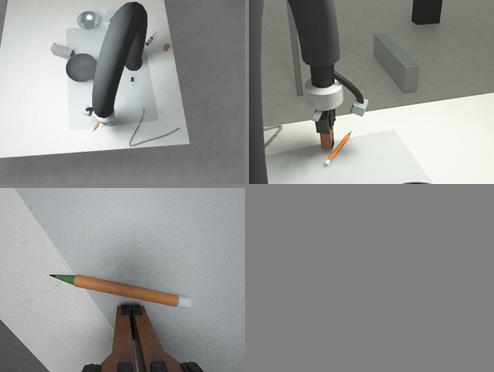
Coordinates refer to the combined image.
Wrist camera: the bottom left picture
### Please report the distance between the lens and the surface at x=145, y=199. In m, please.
That's 0.093 metres.

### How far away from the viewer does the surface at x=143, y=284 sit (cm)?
The camera is 11.4 centimetres from the surface at x=143, y=284.

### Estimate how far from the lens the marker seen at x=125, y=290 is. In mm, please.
It's about 104 millimetres away.

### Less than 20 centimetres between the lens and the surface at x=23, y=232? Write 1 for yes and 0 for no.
1

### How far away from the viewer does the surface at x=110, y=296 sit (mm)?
The depth is 118 millimetres.

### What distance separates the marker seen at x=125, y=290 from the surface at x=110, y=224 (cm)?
~5.6 centimetres

